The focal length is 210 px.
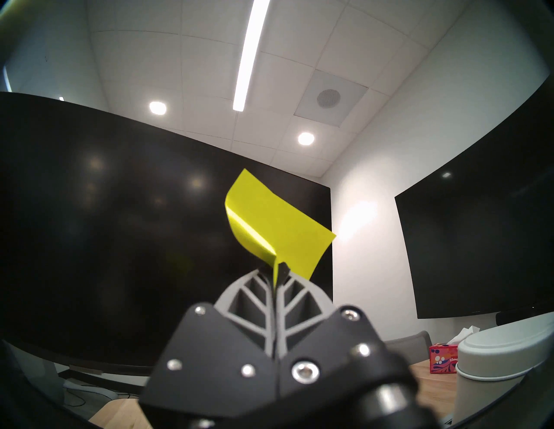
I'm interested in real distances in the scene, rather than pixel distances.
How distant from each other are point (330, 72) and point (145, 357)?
2314mm

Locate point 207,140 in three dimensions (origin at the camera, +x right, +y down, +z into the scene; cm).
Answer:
(-91.0, -97.4, 274.9)

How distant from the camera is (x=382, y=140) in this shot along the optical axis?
83.29 inches

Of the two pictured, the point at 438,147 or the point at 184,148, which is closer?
the point at 184,148

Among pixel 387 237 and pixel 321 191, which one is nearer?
pixel 321 191

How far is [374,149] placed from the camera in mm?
2237

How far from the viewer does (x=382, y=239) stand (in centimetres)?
194.6

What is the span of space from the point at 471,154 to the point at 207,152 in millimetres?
1499

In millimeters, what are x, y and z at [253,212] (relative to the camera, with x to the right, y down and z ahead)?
(-14, 0, 141)

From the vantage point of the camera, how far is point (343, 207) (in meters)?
2.699

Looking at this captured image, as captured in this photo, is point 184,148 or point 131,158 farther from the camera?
point 184,148

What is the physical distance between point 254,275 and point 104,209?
255 mm

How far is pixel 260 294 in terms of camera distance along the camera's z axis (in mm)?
105

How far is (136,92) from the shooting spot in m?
2.015

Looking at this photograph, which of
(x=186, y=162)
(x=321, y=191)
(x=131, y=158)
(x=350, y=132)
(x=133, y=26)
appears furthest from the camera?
(x=350, y=132)

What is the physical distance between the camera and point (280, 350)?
66mm

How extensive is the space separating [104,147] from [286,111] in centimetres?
231.9

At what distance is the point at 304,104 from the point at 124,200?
7.630 ft

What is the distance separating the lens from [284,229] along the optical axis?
5.55 inches

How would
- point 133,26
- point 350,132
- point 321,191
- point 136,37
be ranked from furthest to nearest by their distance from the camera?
point 350,132, point 136,37, point 133,26, point 321,191

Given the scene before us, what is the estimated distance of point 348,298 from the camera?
7.632 feet

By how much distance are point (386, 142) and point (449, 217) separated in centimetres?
113.3

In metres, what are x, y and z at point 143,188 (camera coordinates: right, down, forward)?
(-0.187, -0.035, 0.282)
